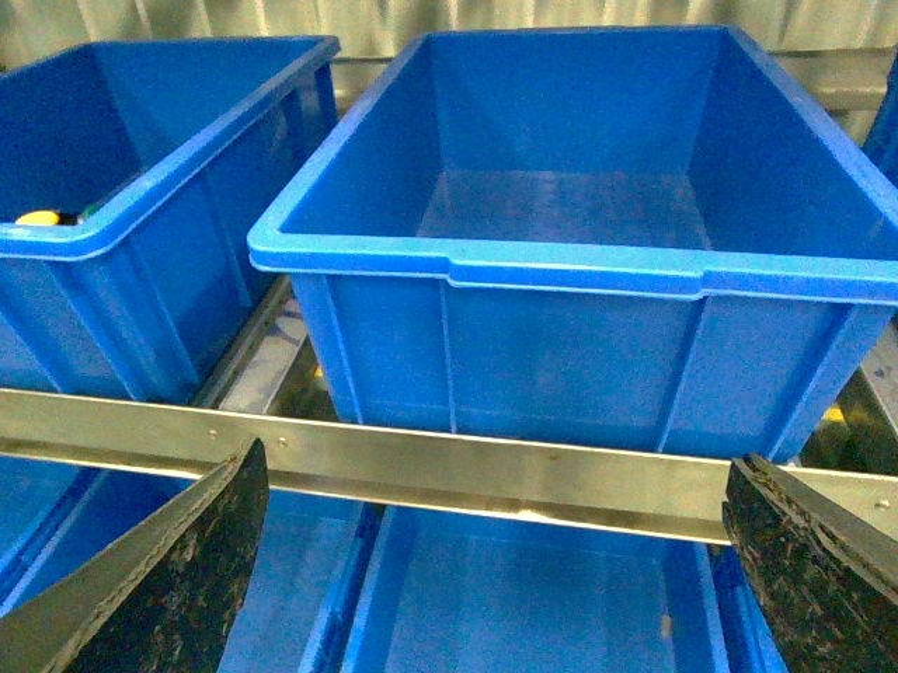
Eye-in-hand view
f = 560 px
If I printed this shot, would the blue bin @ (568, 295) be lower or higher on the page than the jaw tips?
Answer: Higher.
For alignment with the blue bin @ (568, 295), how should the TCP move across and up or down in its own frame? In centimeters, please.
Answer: 5.4 cm right / 5.5 cm down.
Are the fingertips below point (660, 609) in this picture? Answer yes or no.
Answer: No.
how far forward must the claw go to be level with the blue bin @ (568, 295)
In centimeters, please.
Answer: Approximately 19.2 cm.
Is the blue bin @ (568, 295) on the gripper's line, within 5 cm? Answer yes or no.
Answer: No.
